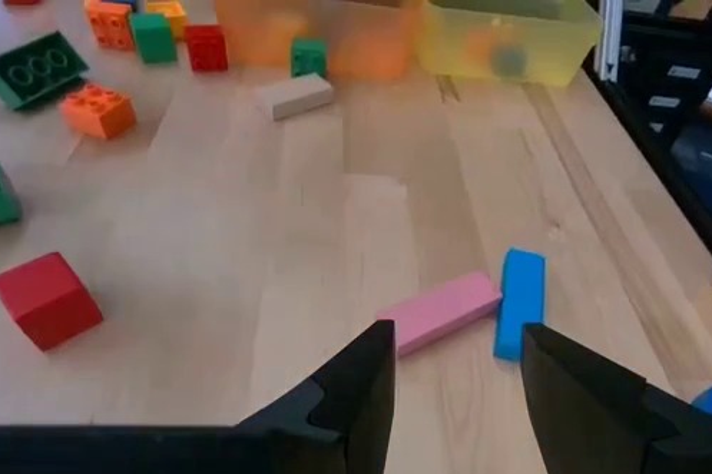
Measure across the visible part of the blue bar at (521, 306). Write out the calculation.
Physical size ~ 2.6 cm
Opposite edges: (501, 304), (545, 309)
Apparent size = sqrt((545 - 501)**2 + (309 - 304)**2) = 44 px
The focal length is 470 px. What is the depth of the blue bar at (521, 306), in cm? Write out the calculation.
Distance = focal length * physical size / apparent size = 470 * 2.6 / 44 = 27.8 cm
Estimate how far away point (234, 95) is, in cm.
39.4
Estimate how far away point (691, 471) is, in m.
0.049
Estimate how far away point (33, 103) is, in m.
0.344
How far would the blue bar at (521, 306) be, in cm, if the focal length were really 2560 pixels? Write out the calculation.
Distance = focal length * physical size / apparent size = 2560 * 2.6 / 44 = 151.3 cm
